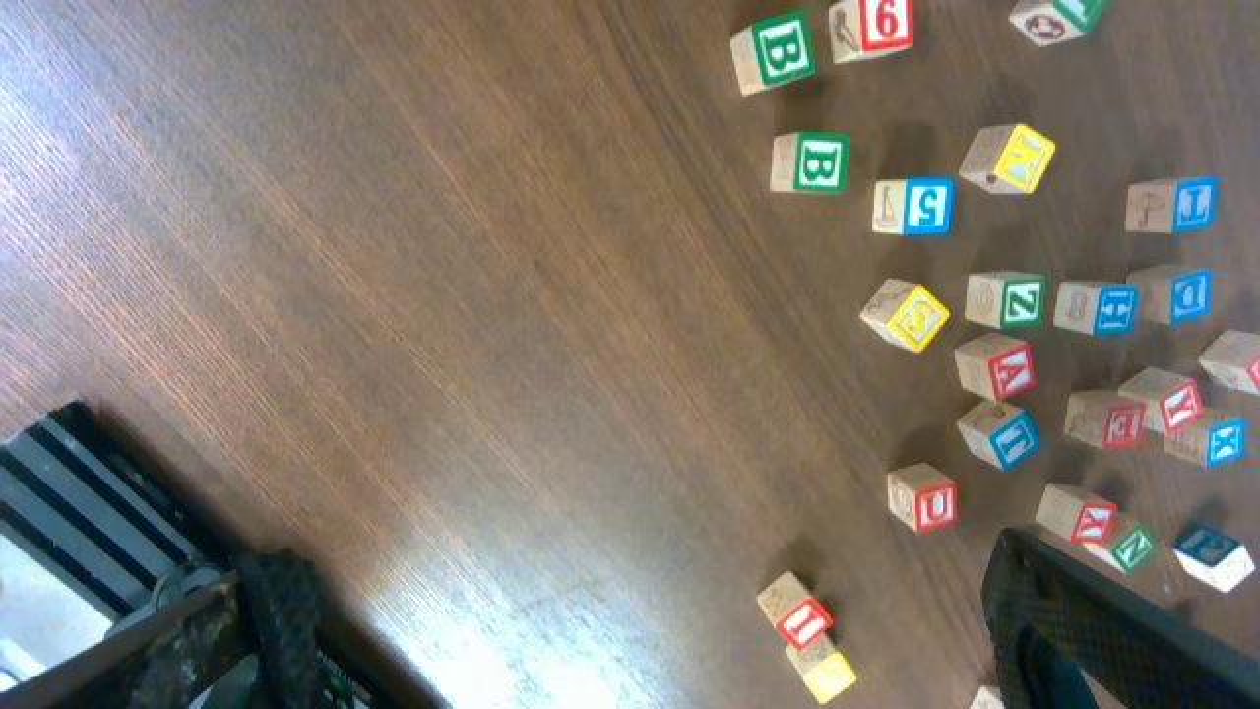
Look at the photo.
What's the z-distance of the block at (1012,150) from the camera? approximately 0.359 meters
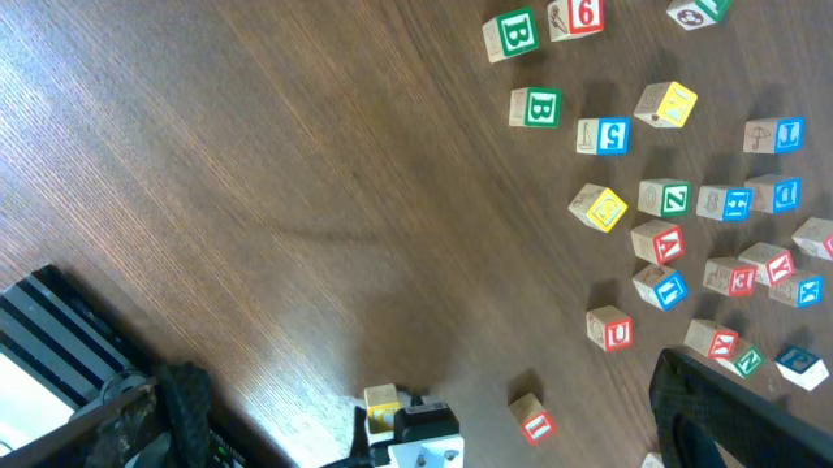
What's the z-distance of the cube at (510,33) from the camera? approximately 0.319 meters
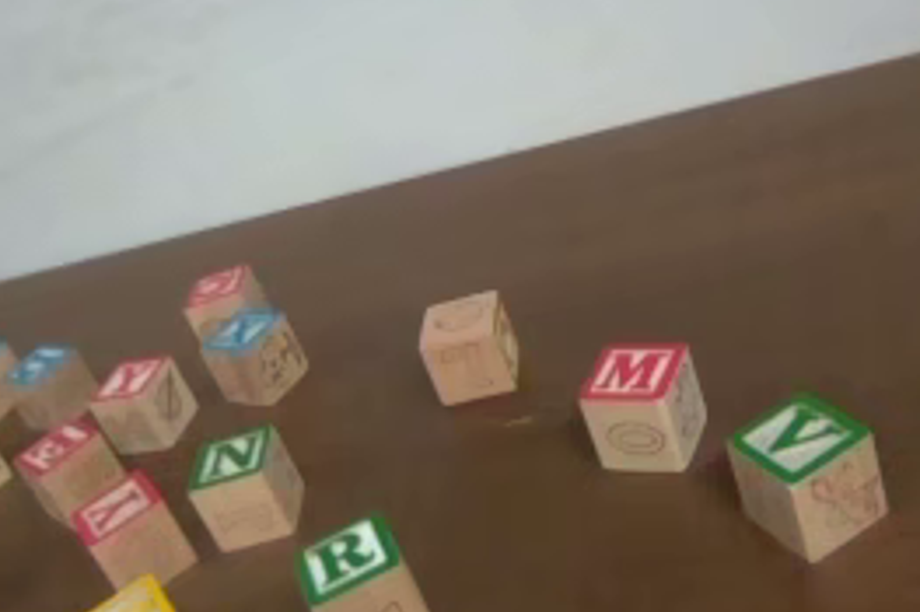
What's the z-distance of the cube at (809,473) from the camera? approximately 0.307 meters
